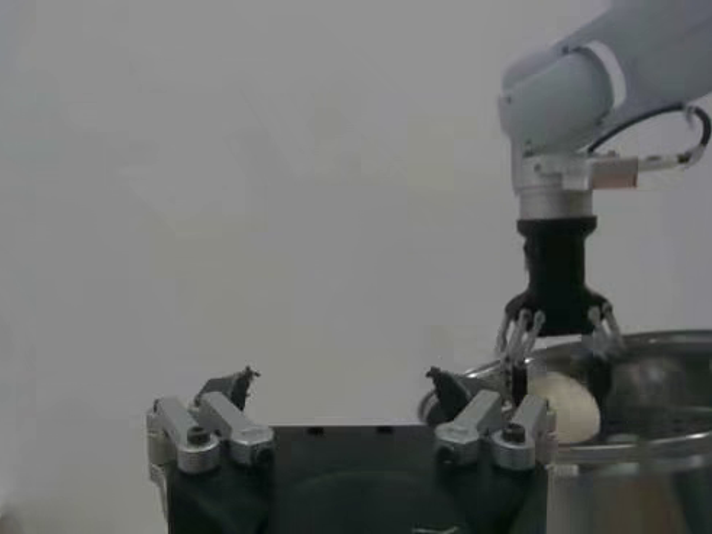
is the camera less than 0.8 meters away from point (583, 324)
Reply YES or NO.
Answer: YES
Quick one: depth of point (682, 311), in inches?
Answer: About 28.0 inches
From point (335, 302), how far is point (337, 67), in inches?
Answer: About 12.8 inches
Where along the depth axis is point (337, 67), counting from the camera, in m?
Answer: About 0.655 meters
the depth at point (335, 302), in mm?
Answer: About 681 millimeters
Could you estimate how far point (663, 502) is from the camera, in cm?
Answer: About 26.8 centimeters
